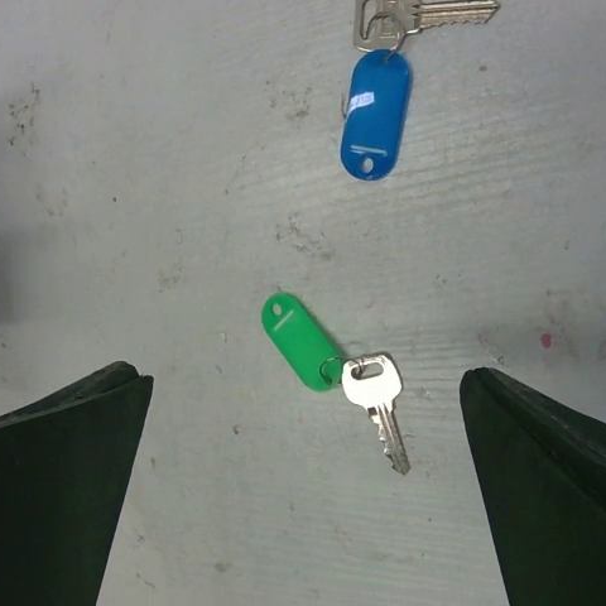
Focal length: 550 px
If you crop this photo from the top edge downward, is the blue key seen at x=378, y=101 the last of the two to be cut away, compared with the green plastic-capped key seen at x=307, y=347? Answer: No.
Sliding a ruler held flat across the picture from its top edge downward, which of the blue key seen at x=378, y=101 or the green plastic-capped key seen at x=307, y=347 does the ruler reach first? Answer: The blue key.
